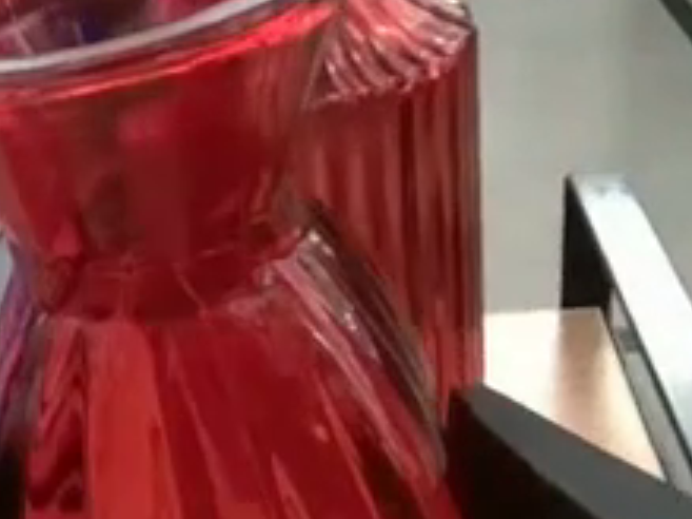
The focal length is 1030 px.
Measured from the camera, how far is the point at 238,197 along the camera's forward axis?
77 mm

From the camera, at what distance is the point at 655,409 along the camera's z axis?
0.658 feet

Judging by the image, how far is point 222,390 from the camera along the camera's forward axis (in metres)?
0.078

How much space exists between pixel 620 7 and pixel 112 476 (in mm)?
3422

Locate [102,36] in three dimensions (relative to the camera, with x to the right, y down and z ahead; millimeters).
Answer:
(-23, -21, 95)

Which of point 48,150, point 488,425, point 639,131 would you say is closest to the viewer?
point 48,150

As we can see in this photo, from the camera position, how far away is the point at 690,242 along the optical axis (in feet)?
7.176

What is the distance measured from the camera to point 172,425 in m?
0.078

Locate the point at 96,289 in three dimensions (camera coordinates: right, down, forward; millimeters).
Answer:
(-19, 2, 77)

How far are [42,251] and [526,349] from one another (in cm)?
16.9

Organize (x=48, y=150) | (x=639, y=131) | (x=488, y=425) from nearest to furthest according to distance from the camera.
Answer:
(x=48, y=150) → (x=488, y=425) → (x=639, y=131)

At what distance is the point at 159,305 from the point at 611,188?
164mm

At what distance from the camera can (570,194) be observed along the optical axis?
23.3 cm

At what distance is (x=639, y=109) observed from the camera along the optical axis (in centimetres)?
271.5

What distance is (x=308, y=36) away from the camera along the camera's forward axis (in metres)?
0.076

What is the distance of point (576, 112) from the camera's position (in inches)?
107.56

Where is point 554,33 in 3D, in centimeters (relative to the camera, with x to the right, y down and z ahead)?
(58.2, -66.0, 320.0)

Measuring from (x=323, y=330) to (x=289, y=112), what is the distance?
1.7 centimetres

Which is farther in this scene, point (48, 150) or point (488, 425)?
point (488, 425)

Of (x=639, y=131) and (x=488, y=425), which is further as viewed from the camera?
(x=639, y=131)

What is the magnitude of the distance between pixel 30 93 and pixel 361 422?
0.118 feet

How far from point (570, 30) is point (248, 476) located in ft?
10.713
